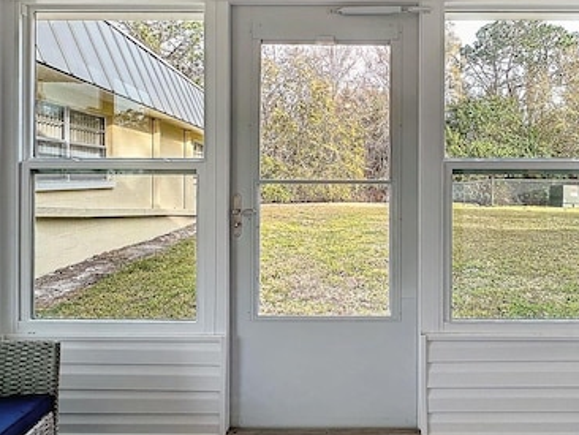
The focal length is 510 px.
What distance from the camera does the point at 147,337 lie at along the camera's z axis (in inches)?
104

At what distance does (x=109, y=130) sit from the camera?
2.66 metres

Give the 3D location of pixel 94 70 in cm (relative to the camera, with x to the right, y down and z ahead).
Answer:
(-100, -77, 265)

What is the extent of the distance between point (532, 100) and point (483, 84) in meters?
0.26

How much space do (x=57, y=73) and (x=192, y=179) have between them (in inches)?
35.0

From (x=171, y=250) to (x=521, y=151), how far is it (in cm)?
187

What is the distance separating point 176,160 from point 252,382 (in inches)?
47.2

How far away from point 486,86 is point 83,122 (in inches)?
82.5

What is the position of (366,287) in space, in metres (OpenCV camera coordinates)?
(0.40, 0.35, 2.66)

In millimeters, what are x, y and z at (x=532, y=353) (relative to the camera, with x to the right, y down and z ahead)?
(1201, 665, 2498)

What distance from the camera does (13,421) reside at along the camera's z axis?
6.07 ft

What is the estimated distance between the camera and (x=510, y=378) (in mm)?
2504

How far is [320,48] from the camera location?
8.49ft

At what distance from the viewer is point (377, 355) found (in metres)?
2.66

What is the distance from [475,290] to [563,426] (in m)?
0.76

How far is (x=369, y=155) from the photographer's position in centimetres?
262

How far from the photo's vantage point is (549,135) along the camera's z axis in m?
2.50

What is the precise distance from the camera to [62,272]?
2.75 meters
